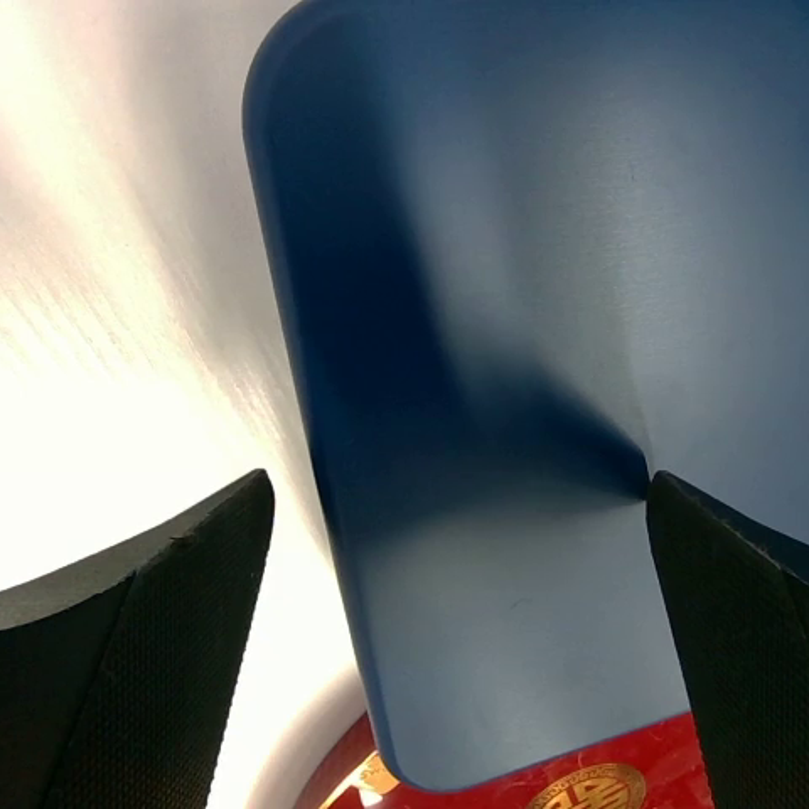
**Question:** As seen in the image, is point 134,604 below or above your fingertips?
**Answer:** Below

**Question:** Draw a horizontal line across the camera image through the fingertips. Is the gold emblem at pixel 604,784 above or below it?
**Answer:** Below

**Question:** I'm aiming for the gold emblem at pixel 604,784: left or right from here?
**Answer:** Right

